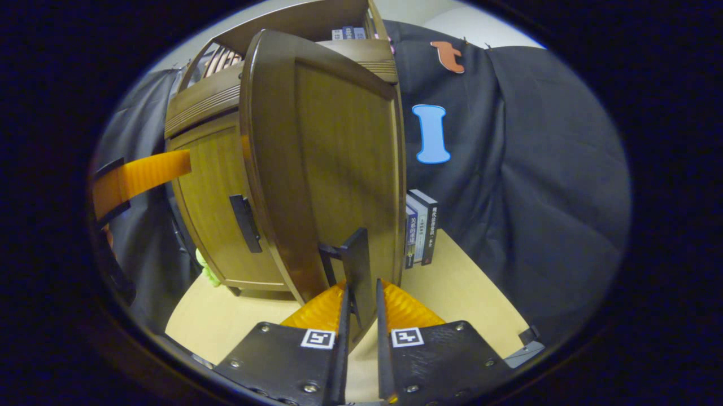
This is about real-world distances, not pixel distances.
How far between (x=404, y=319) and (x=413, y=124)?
746 mm

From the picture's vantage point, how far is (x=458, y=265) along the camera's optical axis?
515mm

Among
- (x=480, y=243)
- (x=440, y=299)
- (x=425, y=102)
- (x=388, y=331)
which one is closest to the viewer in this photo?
(x=388, y=331)

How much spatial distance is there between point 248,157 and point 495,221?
3.442 ft

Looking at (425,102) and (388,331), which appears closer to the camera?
(388,331)

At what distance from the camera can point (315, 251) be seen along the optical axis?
5.49 inches

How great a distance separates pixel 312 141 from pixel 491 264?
1.085 metres

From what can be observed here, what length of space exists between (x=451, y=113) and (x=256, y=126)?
83.2cm

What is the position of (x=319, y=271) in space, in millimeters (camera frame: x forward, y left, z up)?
(142, 36, -62)

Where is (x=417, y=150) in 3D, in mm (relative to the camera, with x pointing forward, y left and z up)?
(685, -225, 265)

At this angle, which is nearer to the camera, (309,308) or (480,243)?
(309,308)

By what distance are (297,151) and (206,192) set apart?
0.740 feet

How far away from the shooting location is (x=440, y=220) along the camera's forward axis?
798 mm

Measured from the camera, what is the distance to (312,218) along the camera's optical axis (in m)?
0.136

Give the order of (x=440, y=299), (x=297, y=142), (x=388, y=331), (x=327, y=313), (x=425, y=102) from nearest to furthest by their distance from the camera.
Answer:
1. (x=388, y=331)
2. (x=327, y=313)
3. (x=297, y=142)
4. (x=440, y=299)
5. (x=425, y=102)

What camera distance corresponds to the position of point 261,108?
0.268 feet

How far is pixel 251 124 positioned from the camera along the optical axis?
0.262 feet

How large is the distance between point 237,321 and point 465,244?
1.069m

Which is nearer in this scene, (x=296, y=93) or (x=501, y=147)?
(x=296, y=93)

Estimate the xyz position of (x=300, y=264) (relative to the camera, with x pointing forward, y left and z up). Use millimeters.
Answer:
(124, 46, -48)

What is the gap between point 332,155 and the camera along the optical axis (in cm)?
14.9

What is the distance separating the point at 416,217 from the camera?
18.72 inches

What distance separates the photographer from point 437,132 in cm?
66.3
